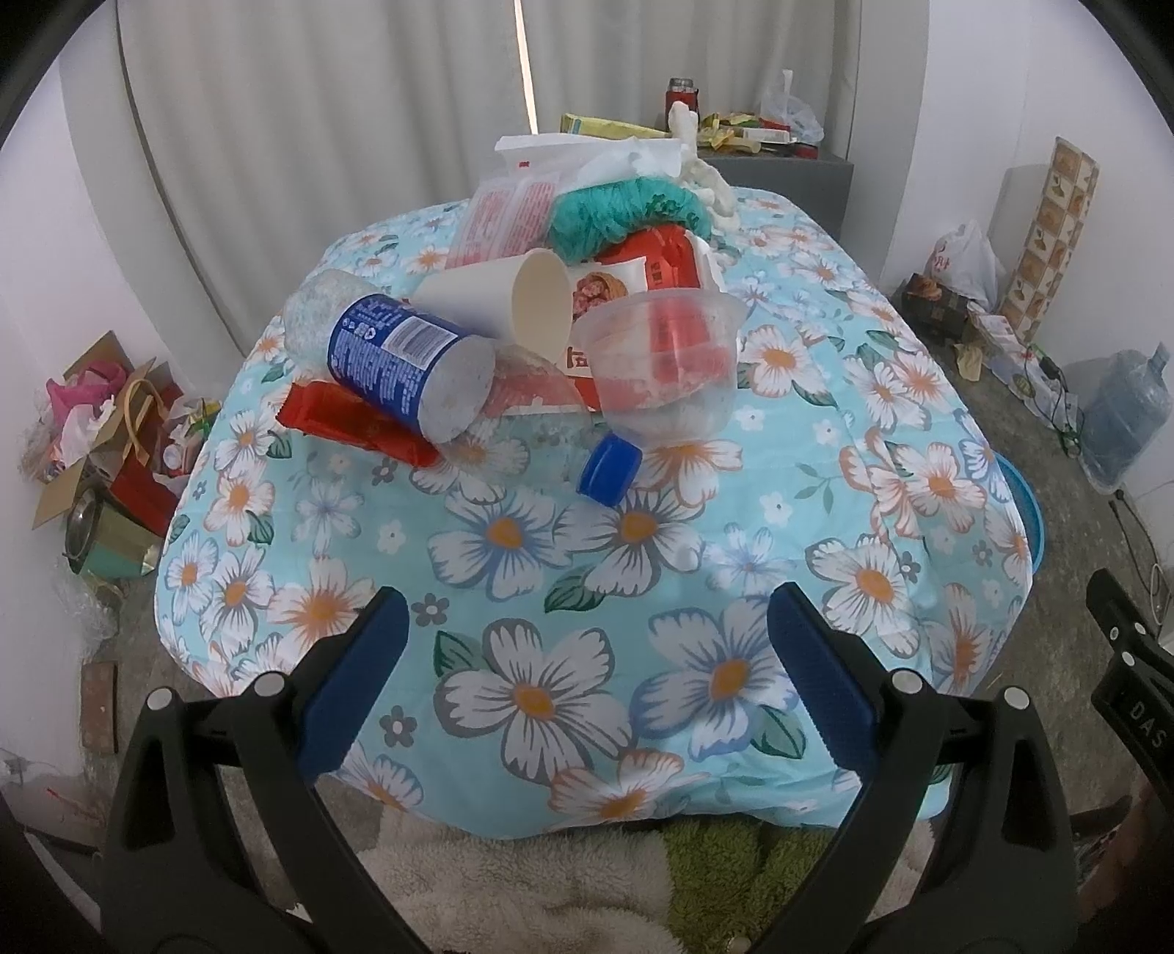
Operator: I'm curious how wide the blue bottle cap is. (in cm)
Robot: 2.2 cm, roughly.
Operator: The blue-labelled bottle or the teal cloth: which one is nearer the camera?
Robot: Closer: the blue-labelled bottle
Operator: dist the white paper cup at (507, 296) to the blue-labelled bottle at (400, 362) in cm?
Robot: I get 6.4 cm.
